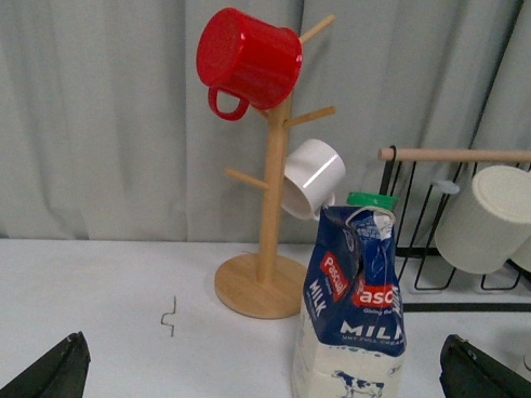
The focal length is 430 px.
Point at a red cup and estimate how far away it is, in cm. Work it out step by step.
Pixel: (247, 56)
Endpoints: (197, 51), (293, 87)
Span in pixels = √((293 - 197)² + (87 - 51)²) = 103 px
True span ≈ 9.0 cm
Distance from the camera = focal length · true span / span in pixels = 430 · 9.0 / 103 = 37.6 cm
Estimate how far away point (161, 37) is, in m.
0.463
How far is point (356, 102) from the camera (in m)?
0.495
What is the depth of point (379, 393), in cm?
32.1
